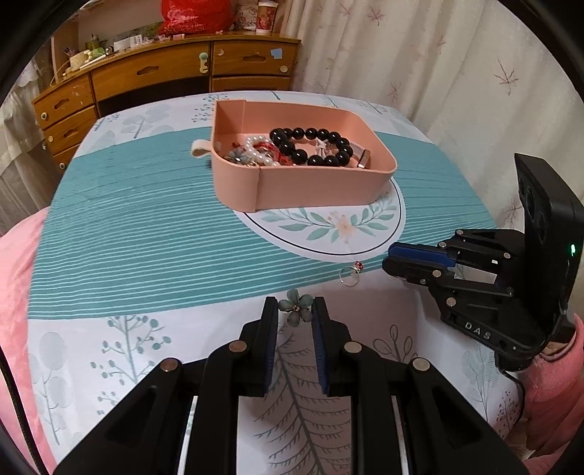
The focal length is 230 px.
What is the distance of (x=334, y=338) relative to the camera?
84 millimetres

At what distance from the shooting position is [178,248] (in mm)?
157

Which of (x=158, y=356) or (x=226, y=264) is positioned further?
(x=226, y=264)

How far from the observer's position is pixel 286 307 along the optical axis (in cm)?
13.0

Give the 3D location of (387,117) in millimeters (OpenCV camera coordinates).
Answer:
(204, -276, 383)

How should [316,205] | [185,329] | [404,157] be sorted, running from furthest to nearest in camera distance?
1. [404,157]
2. [316,205]
3. [185,329]

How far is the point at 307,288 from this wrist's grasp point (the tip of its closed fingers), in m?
0.033

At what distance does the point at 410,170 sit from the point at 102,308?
0.387 metres

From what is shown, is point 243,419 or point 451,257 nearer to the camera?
point 243,419

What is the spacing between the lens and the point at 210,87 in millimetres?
676

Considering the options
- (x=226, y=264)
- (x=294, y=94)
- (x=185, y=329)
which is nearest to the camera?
(x=185, y=329)

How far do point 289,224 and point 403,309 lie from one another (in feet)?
0.394

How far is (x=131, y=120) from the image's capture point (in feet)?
0.796

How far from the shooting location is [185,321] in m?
0.132

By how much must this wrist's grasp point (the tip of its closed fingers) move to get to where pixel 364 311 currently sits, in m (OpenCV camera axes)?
(0.056, 0.013, 0.027)

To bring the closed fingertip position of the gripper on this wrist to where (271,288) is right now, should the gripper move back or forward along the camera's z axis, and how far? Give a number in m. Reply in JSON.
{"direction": "forward", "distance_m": 0.025}

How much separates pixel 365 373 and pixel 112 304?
0.549 feet

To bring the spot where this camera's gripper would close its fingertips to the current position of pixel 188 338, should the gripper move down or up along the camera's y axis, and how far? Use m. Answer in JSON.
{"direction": "down", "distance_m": 0.023}

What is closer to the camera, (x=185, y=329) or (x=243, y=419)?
(x=243, y=419)

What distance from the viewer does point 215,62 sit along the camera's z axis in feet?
1.934

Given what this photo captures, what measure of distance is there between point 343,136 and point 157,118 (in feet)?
0.892

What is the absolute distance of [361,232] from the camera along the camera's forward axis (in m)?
0.197

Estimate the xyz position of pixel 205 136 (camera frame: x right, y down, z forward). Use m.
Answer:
(-0.103, -0.136, 0.235)

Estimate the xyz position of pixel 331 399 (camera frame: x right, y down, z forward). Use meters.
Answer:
(0.027, 0.099, 0.121)

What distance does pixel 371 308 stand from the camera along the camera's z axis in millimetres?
160

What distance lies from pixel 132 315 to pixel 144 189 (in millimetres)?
122

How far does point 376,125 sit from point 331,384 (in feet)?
1.332
